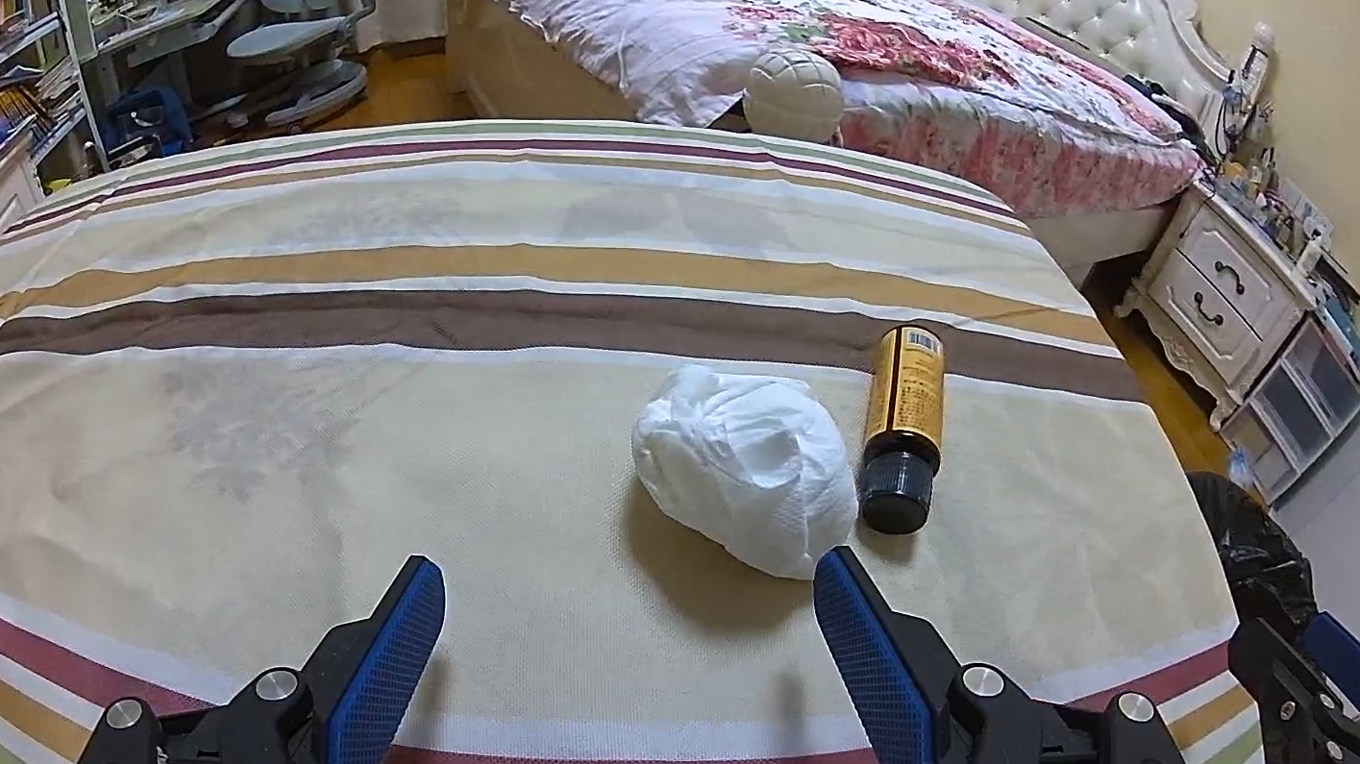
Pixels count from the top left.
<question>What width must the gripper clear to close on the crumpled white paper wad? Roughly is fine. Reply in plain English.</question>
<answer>Just about 0.06 metres.</answer>
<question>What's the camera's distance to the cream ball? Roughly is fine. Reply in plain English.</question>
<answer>That's 0.43 metres.</answer>
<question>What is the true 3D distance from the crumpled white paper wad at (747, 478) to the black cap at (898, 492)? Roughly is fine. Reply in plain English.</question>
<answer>Roughly 0.05 metres in a straight line.</answer>
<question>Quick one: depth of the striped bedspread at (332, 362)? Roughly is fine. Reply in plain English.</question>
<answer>Somewhere near 0.18 metres.</answer>
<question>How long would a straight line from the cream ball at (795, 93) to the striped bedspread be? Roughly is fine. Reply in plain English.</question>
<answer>About 0.43 metres, straight-line.</answer>
